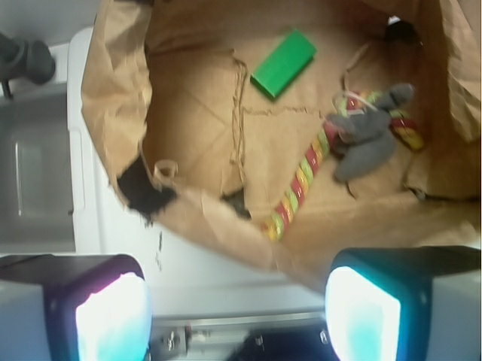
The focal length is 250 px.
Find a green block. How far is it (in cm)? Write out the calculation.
Pixel: (285, 63)
Edge pixels: (260, 89), (307, 39)
Span in pixels = √((307 - 260)² + (89 - 39)²) = 69 px
True span ≈ 6.4 cm
Depth = focal length · true span / span in pixels = 250 · 6.4 / 69 = 23.2 cm
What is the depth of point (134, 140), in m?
0.123
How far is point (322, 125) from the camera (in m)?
0.236
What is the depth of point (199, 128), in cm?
23.8
